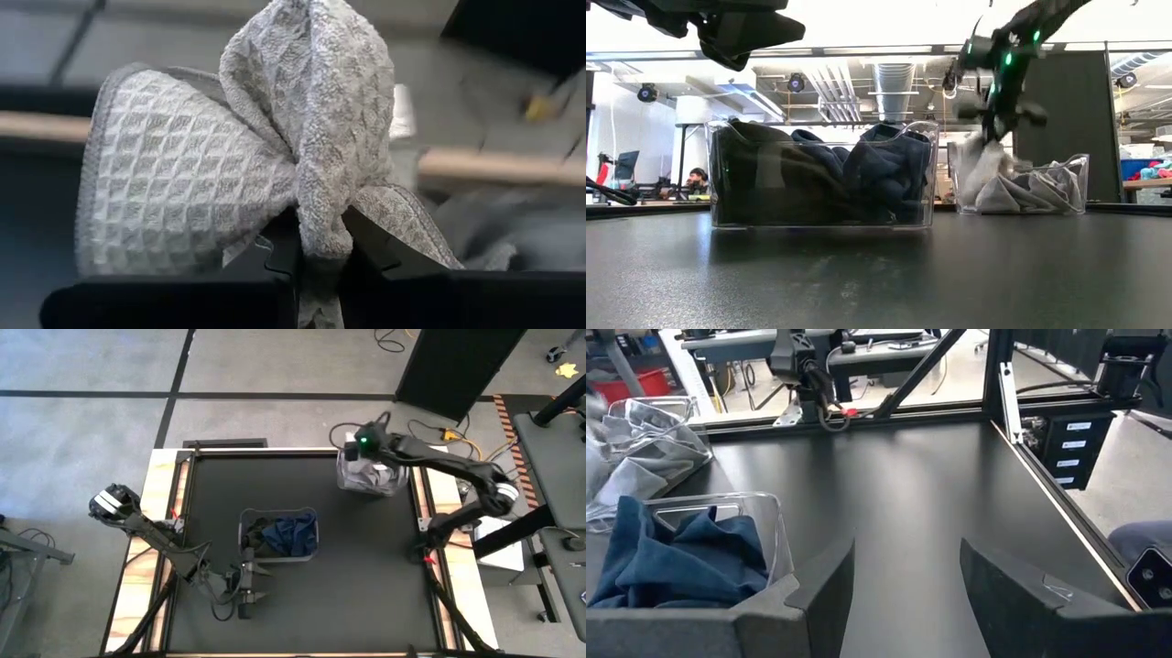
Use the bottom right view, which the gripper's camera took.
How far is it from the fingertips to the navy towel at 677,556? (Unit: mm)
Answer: 157
